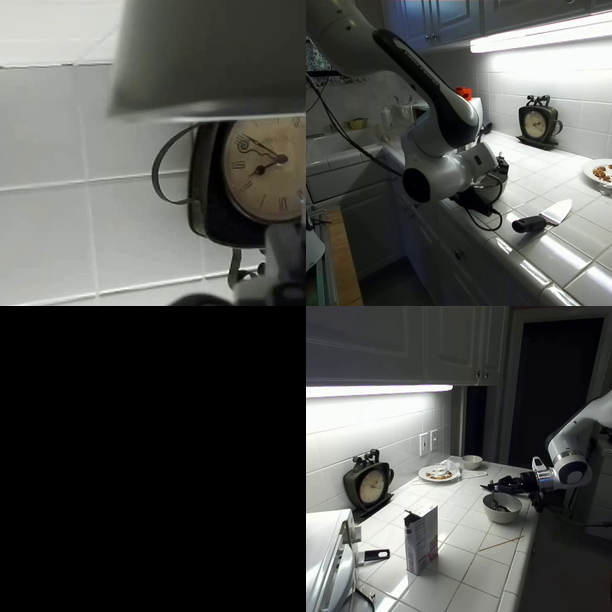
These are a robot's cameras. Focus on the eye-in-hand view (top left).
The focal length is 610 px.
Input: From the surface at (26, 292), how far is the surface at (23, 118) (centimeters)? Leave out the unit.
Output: 16.3
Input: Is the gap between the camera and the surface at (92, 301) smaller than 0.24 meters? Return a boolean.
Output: false
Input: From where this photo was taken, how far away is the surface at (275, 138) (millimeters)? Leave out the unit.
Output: 589
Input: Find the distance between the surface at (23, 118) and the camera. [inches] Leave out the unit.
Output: 22.5
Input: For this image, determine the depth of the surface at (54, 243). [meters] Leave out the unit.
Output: 0.578
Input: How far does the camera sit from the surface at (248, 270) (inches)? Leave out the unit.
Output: 23.8
